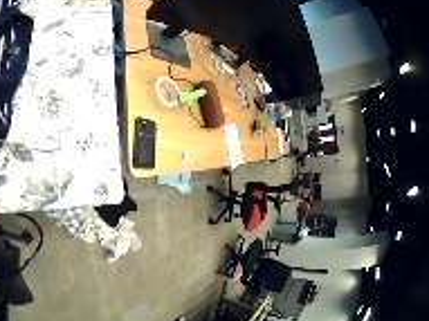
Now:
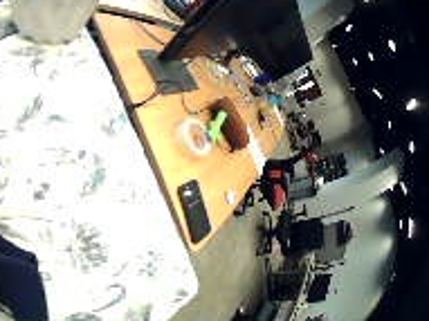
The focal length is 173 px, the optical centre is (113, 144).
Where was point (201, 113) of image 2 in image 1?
[180, 81]
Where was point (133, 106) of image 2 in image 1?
[125, 53]
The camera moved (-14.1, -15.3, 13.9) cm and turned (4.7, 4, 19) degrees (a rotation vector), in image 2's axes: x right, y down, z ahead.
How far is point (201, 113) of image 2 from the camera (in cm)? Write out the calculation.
Match in image 1: (180, 81)
Lens distortion: too large to triangulate
Depth: about 54.8 cm
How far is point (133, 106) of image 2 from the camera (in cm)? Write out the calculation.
Match in image 1: (125, 53)
Lens distortion: too large to triangulate
Depth: about 41.9 cm
